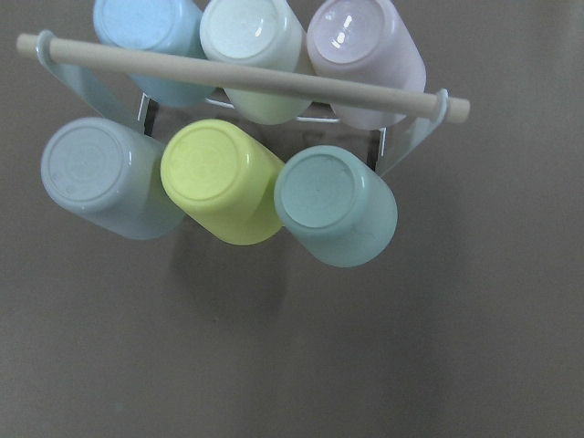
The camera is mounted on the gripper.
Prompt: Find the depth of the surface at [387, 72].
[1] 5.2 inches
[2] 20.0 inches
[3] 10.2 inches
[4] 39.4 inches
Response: 3

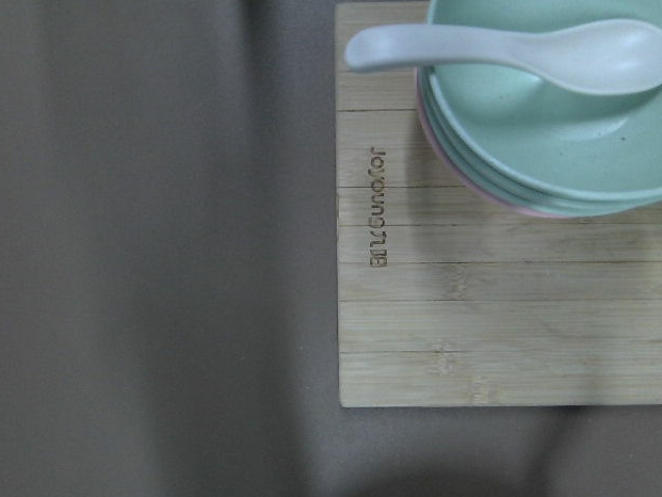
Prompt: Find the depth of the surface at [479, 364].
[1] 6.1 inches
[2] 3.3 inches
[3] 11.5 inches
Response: 3

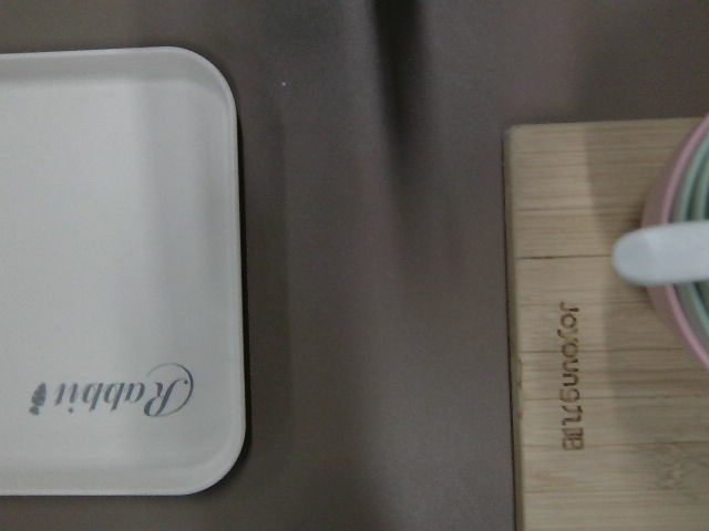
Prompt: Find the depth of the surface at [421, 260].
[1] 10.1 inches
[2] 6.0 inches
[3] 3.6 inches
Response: 1

